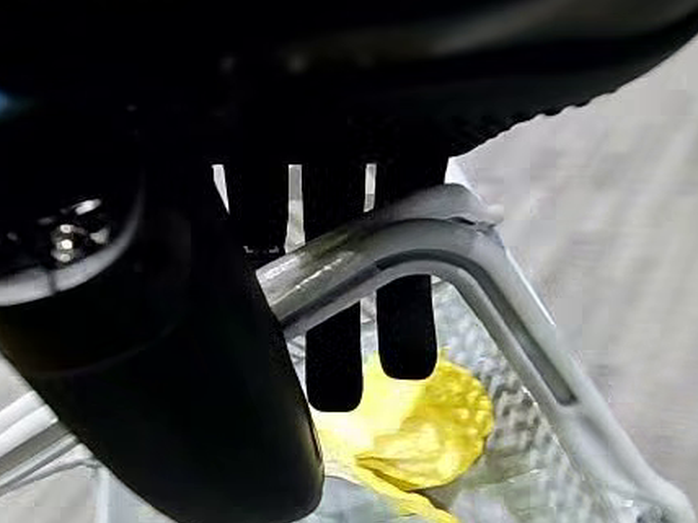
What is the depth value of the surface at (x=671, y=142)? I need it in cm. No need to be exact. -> Approximately 116 cm
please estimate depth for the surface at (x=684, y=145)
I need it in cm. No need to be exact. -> Approximately 113 cm
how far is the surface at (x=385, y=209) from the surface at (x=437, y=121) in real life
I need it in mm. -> Approximately 33 mm
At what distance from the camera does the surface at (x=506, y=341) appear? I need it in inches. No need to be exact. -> Approximately 5 in
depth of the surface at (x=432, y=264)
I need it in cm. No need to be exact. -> Approximately 10 cm
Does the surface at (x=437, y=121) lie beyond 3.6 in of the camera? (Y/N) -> N
